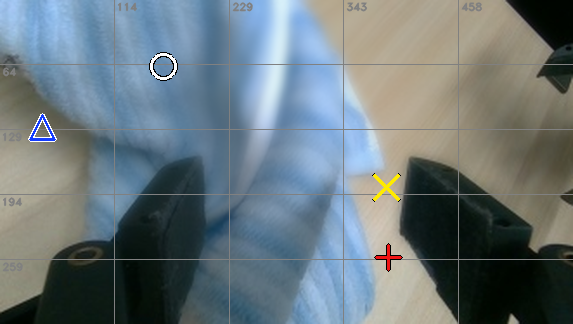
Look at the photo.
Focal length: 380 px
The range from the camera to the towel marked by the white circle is 5 inches.
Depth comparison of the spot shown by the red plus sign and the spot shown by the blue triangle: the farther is the spot shown by the red plus sign.
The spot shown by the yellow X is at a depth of 9 inches.
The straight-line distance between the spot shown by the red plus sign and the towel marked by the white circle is 6 inches.
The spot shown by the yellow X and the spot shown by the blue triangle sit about 7 inches from each other.
